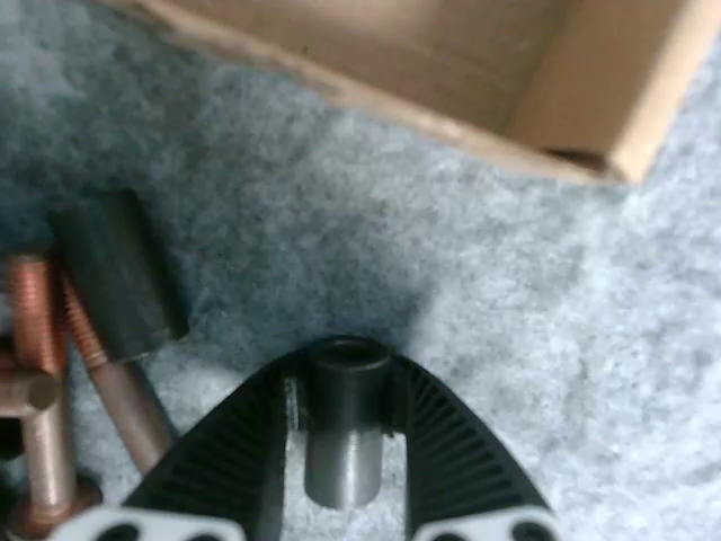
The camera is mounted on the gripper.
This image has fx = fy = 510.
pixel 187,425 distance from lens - 5.0 in
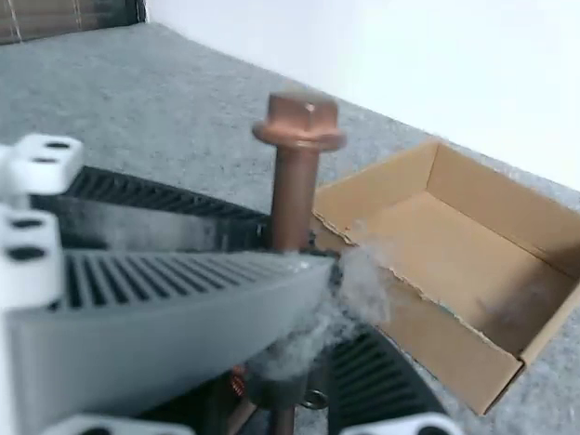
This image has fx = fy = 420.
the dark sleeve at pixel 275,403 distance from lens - 4.4 in
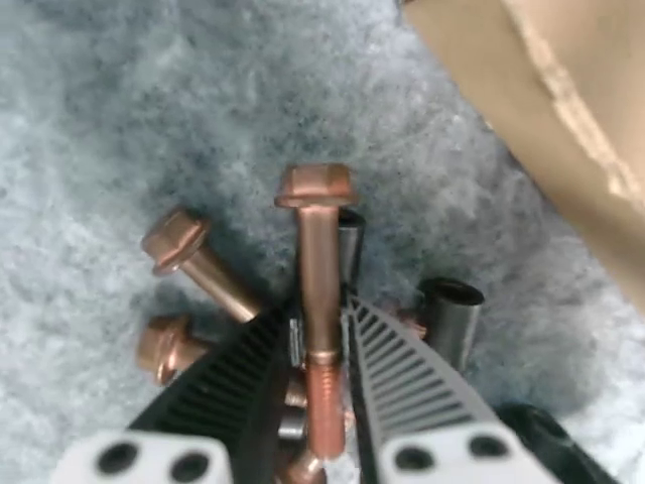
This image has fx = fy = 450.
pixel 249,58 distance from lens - 4.3 in
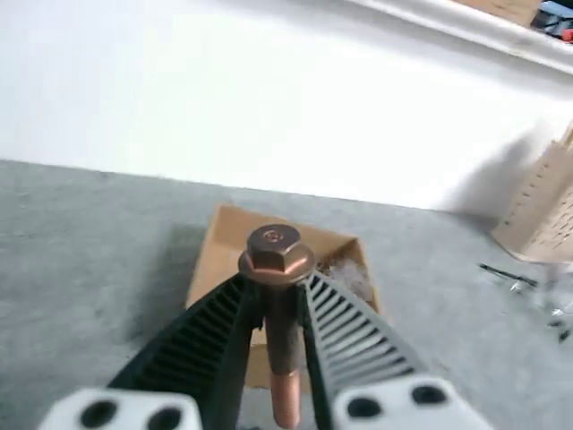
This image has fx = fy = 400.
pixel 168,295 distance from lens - 12.8 in
